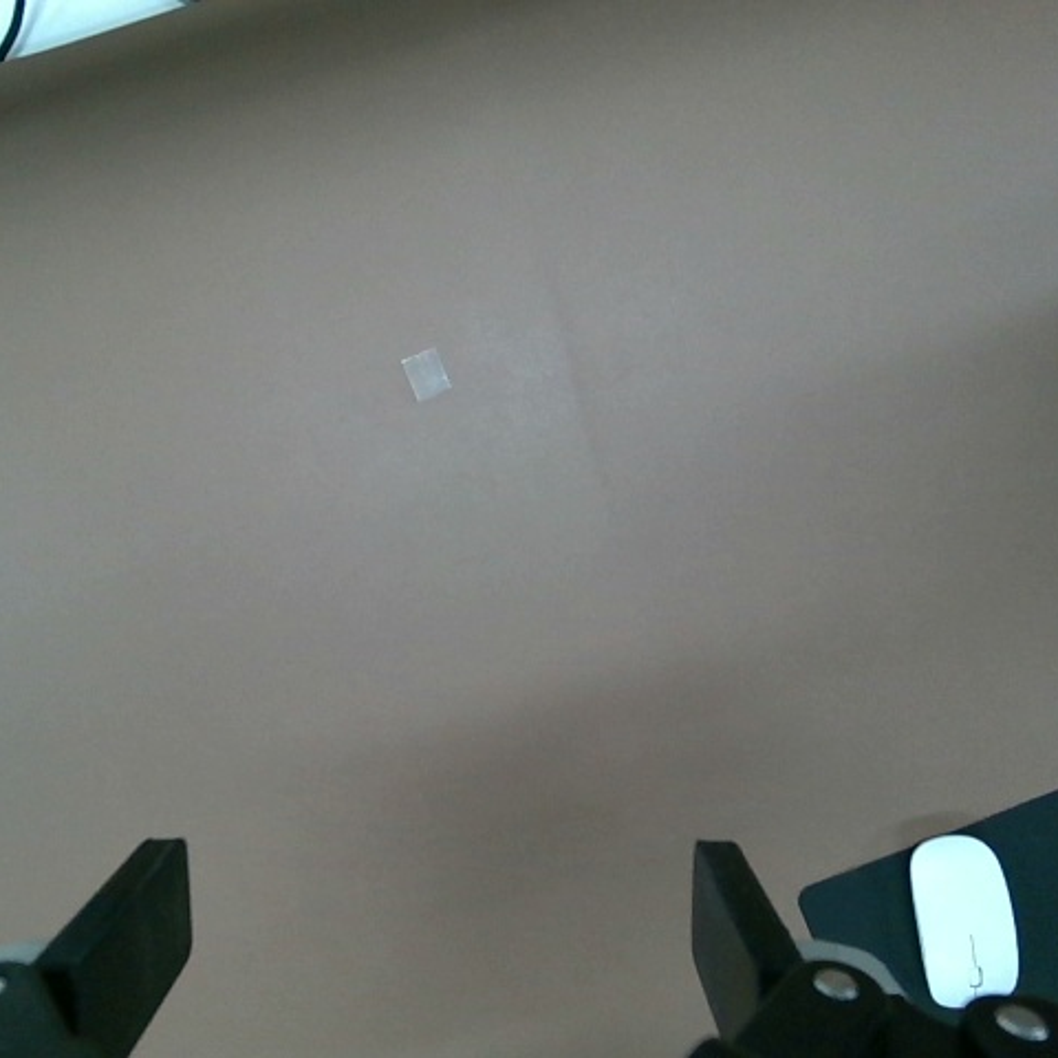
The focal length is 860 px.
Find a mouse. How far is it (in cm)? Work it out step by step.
Position in the image: (966, 926)
Edge pixels: (917, 927), (1012, 912)
Span in the image = sqrt((1012 - 917)^2 + (927 - 912)^2) = 96 px
True span: about 6.0 cm
Depth = focal length * true span / span in the image = 860 * 6.0 / 96 = 53.8 cm
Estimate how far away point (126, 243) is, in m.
0.57
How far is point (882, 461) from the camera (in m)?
0.55
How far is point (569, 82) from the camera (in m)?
0.55
